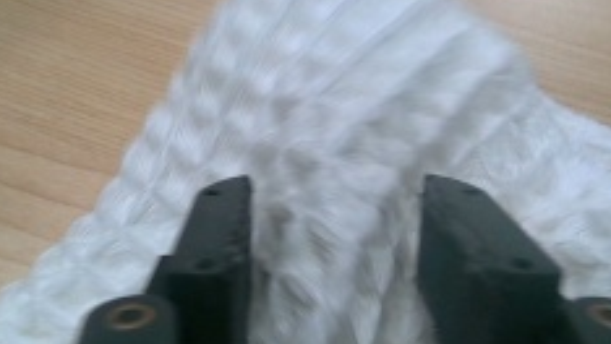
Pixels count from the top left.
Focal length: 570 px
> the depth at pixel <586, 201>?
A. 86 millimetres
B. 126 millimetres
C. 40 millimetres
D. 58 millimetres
B
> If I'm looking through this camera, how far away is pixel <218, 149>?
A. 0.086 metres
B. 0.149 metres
B
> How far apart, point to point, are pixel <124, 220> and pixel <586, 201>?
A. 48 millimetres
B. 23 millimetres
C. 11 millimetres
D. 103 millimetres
D
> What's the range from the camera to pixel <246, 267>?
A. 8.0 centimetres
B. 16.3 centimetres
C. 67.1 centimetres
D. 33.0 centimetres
A
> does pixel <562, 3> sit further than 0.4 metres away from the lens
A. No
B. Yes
A
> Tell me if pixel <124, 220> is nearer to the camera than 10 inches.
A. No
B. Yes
B
